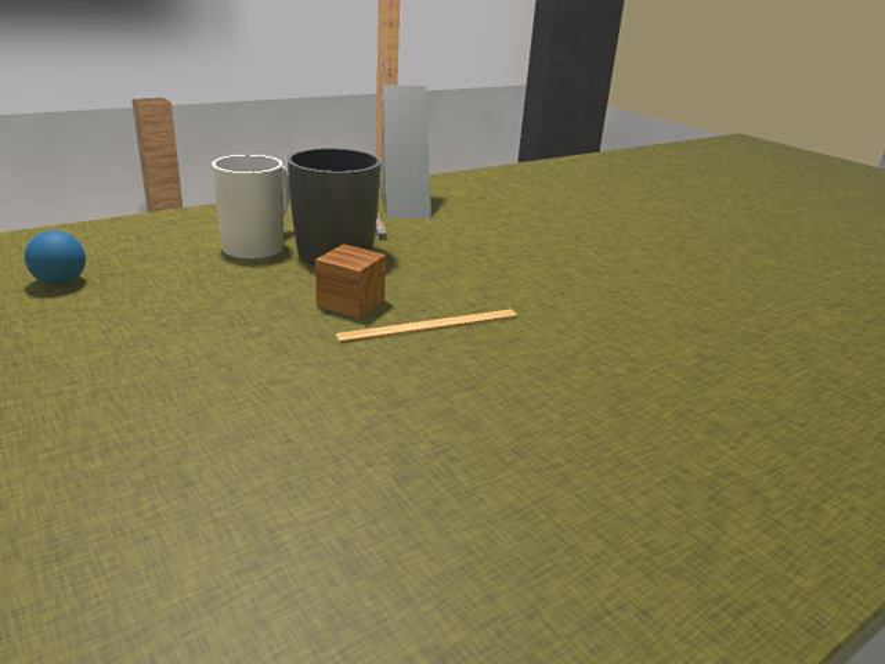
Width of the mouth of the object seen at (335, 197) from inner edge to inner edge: 90 mm
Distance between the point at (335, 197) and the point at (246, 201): 97 mm
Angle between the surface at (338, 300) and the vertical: 0°
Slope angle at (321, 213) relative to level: 87°
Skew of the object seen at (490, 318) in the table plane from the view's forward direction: 65°
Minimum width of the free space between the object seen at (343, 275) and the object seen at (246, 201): 114 mm
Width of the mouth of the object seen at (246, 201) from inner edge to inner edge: 67 mm
